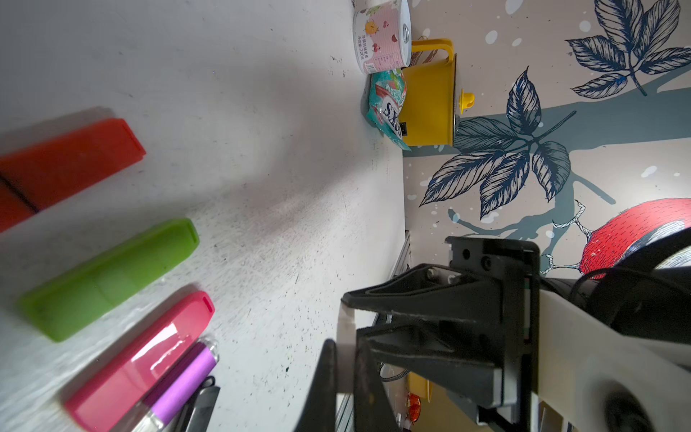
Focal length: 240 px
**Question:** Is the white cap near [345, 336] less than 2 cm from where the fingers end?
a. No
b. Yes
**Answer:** b. Yes

